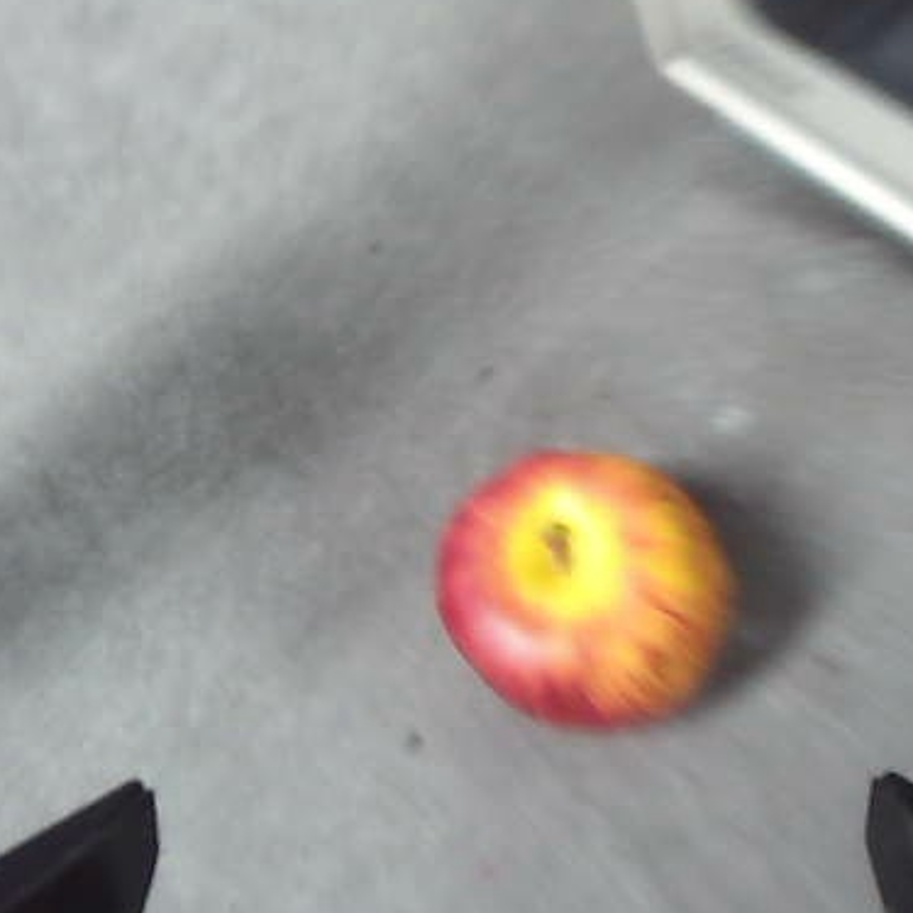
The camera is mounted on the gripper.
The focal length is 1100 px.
(1) Along the approach direction, how far is the apple at (584, 587) past the fingertips (cm)? Use a full sentence.
Solution: The approach-axis offset between the TCP and the apple at (584, 587) is 13.7 centimeters.
(2) Determine the left-right offset of the apple at (584, 587) from the fingertips. Answer in cm. Use a full sentence.
Solution: The arm's lateral step to align the jaws with the apple at (584, 587) is 1.7 centimeters to the right.
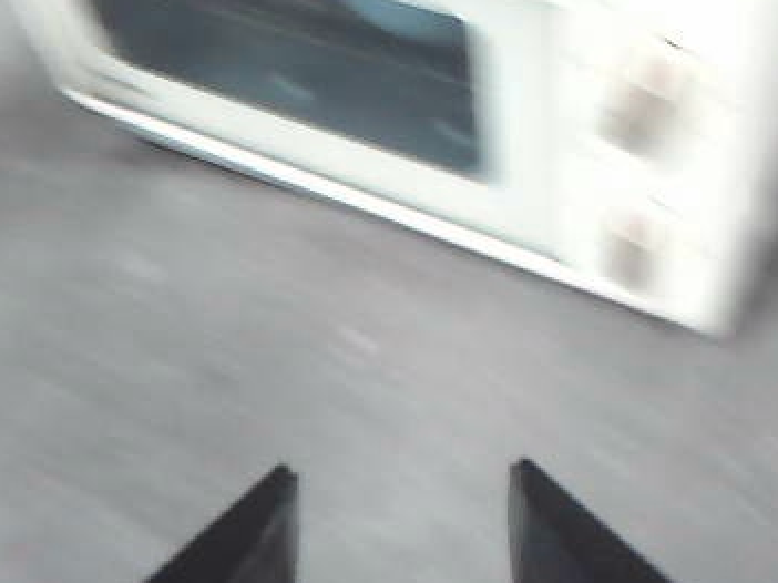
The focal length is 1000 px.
(3) Along the approach direction, how far is the oven at (428, 63) past the fingertips (cm)? Use a full sentence.
Solution: The approach-axis offset between the TCP and the oven at (428, 63) is 28.1 centimeters.
(4) Determine the left-right offset of the oven at (428, 63) from the fingertips. Answer in cm. Use a full sentence.
Solution: The arm's lateral step to align the jaws with the oven at (428, 63) is 1.1 centimeters to the right.
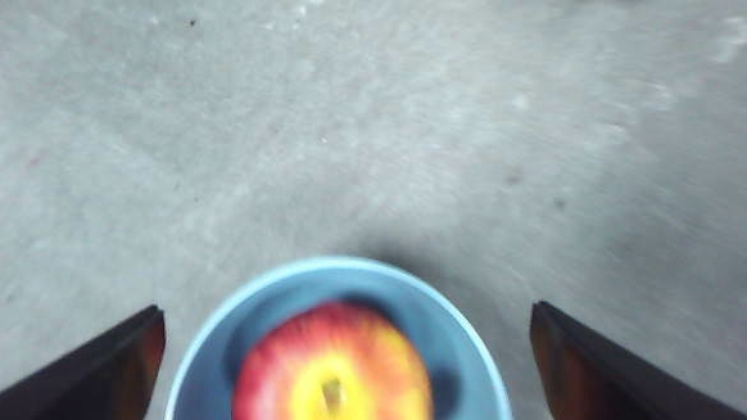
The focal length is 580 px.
(5) Along the approach direction, how far is the apple at (334, 398) past the fingertips (cm)? Use a full sentence.
Solution: The approach-axis offset between the TCP and the apple at (334, 398) is 5.3 centimeters.
(6) Determine the left-right offset of the apple at (334, 398) from the fingertips. Answer in cm. Use a full sentence.
Solution: The arm's lateral step to align the jaws with the apple at (334, 398) is 0.5 centimeters to the left.
